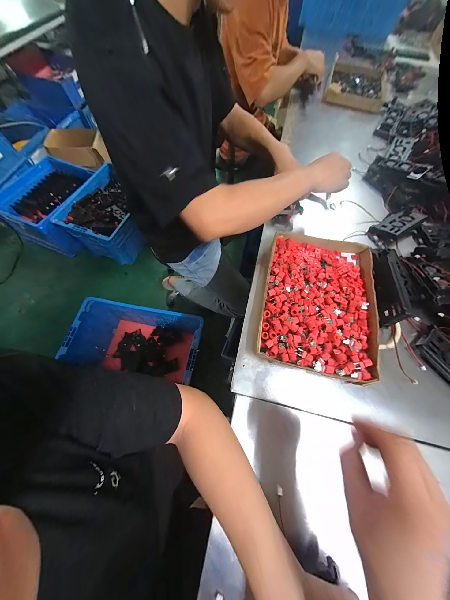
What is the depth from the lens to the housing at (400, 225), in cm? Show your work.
Edges: (372, 240), (422, 213)
Real span across the view ≈ 15.8 cm
Apparent span = √((422 − 372)² + (240 − 213)²) = 57 px
Focal length ≈ 190 px
Distance = focal length × real span ÷ apparent span = 190 × 15.8 ÷ 57 = 52.7 cm
